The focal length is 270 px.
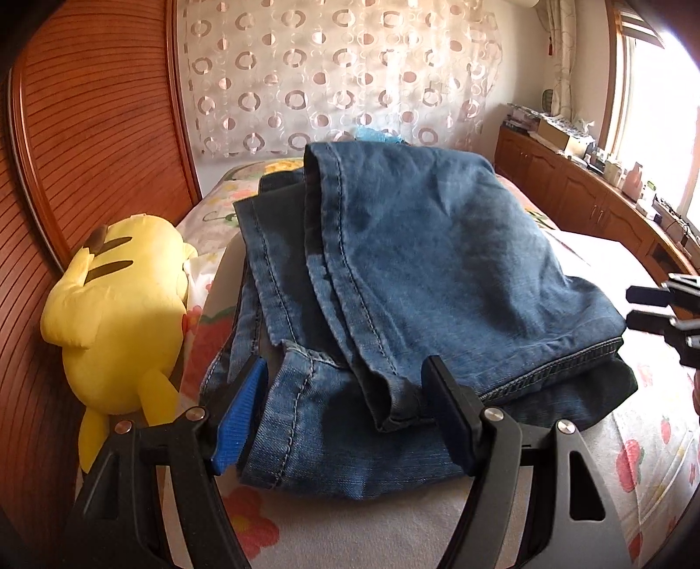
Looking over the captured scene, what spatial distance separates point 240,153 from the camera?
1575 mm

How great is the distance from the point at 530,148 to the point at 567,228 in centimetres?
60.0

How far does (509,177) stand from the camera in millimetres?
1546

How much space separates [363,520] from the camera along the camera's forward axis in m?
0.096

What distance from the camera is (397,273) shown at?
0.146 m

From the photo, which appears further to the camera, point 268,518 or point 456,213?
point 456,213

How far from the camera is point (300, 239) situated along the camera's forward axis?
15.7 centimetres

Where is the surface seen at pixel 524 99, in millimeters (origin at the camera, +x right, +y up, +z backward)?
(1368, 1475, -1276)

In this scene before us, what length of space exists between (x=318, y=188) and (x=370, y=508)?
179mm

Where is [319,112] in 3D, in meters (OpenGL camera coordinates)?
(-0.147, 1.161, -1.439)

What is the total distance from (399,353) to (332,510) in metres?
0.083

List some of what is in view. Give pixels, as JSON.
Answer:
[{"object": "flowered bedspread", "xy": [648, 460]}]

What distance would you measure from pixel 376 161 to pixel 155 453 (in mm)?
193

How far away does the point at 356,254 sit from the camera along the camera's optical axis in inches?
5.77

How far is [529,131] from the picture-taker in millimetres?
1240

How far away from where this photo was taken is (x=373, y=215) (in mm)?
159

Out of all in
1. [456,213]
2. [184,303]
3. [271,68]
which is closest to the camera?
[456,213]

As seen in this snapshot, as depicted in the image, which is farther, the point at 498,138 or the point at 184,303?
the point at 498,138
